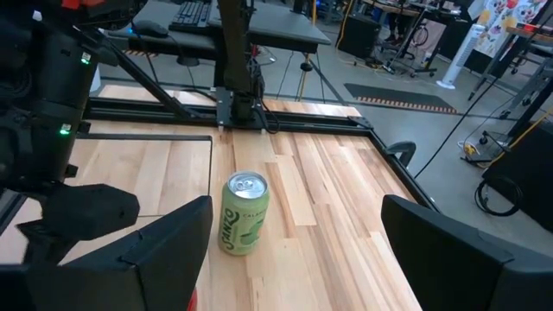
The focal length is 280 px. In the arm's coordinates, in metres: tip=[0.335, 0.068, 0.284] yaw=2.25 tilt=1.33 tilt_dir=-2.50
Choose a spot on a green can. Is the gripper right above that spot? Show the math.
Green can: at (244, 204)
Spot straight below the gripper: below the image
Gap right in the image ~ -0.019 m
Gap up in the image ~ 0.182 m
Image right, in the arm's axes = (cos(yaw), sin(yaw)) = (cos(2.25), sin(2.25)) = (-0.628, 0.778)
Image up, in the arm's axes = (-sin(yaw), cos(yaw)) = (-0.778, -0.628)
Move = gap right * image right + gap up * image up = -0.019 * (-0.628, 0.778) + 0.182 * (-0.778, -0.628) = (-0.130, -0.129) m
New position = tip + move = (0.335, 0.068) + (-0.130, -0.129) = (0.205, -0.061) m
Distance to move = sqrt((-0.130)**2 + (-0.129)**2) = 0.183 m
Lined up (within 0.02 m)? 0.183 >= 0.02, so no
